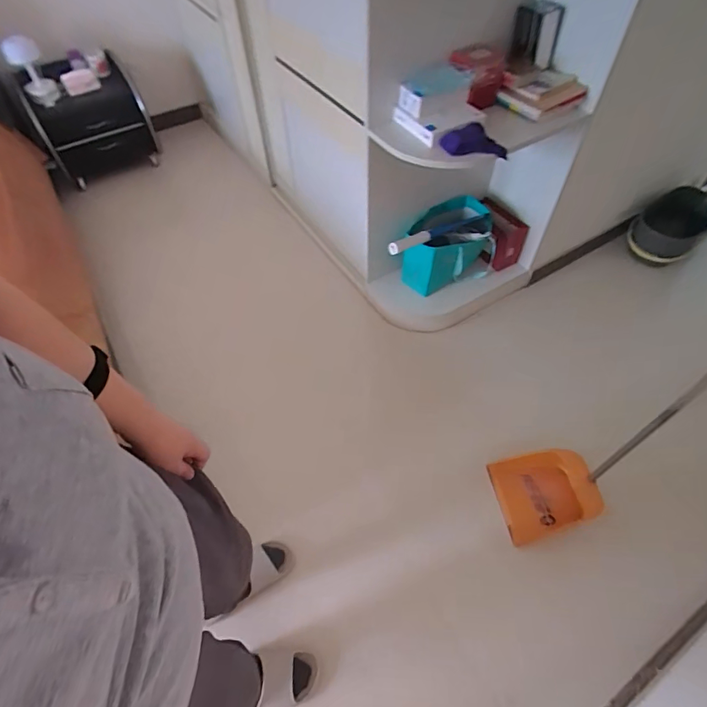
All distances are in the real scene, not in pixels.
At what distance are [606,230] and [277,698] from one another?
2.209 meters

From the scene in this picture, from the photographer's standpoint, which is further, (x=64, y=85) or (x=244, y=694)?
(x=64, y=85)

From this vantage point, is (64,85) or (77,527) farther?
(64,85)

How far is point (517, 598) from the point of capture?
1208 mm

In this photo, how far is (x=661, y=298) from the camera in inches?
76.61

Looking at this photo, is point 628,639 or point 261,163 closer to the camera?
point 628,639

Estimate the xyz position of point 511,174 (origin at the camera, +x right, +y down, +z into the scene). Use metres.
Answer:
(0.531, -0.601, 1.468)

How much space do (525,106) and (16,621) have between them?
149.5 cm

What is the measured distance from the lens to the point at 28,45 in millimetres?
1906

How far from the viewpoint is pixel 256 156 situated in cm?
231.9

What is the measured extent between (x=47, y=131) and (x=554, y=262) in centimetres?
252.3

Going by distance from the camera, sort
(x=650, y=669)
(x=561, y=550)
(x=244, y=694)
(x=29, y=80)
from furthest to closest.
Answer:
(x=29, y=80) → (x=561, y=550) → (x=650, y=669) → (x=244, y=694)

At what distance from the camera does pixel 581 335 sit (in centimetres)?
199.4

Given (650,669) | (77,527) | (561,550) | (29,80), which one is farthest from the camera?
(29,80)

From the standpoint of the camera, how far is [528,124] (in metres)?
1.299

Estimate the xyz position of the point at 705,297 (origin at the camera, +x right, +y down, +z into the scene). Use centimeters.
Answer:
(151.3, -24.0, 187.6)

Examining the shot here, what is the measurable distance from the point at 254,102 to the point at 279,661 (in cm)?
222.5

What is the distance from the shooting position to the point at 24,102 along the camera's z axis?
6.961 feet

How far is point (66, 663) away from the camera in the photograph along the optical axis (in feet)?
0.542

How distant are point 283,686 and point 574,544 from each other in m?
0.863

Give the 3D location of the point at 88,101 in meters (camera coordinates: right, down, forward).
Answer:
(-1.335, -1.271, 2.202)

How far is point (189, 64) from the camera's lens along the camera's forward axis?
230.8 cm

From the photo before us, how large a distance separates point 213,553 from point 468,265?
1.501m
